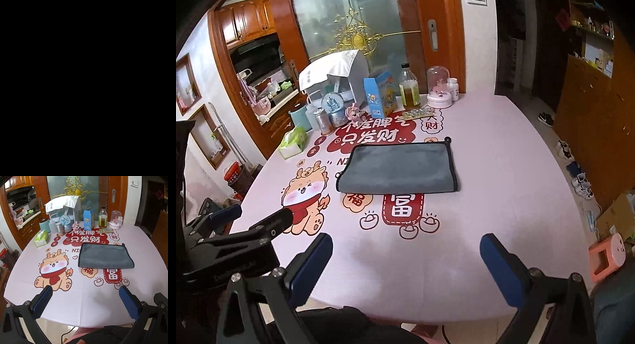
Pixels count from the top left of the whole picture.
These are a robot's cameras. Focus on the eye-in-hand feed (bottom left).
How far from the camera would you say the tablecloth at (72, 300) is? Close to 11.8 in.
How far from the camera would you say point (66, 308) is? Close to 10.9 in.
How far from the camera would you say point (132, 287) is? Close to 12.3 in.
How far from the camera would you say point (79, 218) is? Close to 31.3 in.
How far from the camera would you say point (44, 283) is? Close to 14.0 in.
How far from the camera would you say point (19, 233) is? Close to 39.8 in.
